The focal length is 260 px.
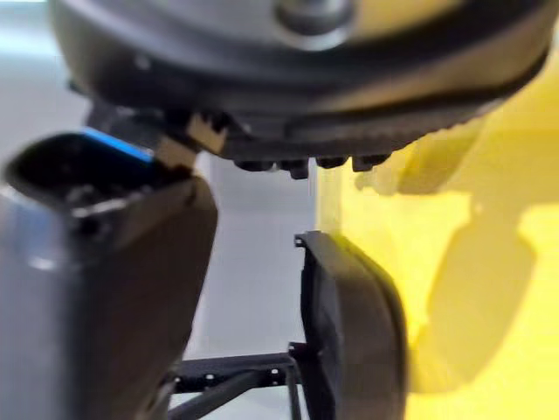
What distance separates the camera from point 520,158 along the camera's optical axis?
10.2 centimetres

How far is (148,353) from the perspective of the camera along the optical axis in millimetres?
65

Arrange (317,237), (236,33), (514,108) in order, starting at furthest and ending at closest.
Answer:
(317,237) → (514,108) → (236,33)

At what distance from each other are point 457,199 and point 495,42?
0.108 m

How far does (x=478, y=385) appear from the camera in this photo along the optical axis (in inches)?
4.92

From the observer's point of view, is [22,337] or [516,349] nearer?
[22,337]

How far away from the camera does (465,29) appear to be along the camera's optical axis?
0.140 feet

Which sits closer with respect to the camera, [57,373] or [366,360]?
[57,373]

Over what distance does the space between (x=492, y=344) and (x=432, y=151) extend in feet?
0.332

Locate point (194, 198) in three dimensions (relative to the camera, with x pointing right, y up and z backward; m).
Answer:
(-0.022, 0.004, -0.064)

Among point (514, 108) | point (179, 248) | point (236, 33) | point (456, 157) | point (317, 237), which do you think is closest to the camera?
point (236, 33)

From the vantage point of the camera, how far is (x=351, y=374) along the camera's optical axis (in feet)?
0.484

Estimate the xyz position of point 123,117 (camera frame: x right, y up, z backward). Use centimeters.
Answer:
(-3.3, 2.0, -5.4)

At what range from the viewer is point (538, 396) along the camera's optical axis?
96 millimetres

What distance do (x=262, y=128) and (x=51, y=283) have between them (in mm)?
48

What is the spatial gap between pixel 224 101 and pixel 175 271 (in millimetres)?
41

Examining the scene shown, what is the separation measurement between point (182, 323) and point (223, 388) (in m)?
0.487

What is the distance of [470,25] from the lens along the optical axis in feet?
0.139

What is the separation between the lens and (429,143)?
6.17 inches

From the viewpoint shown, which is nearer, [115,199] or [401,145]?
[115,199]

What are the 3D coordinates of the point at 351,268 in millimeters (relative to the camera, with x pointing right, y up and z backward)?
(49, -39, -197)

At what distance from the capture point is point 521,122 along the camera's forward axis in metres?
0.101

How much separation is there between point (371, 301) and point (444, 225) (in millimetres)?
62
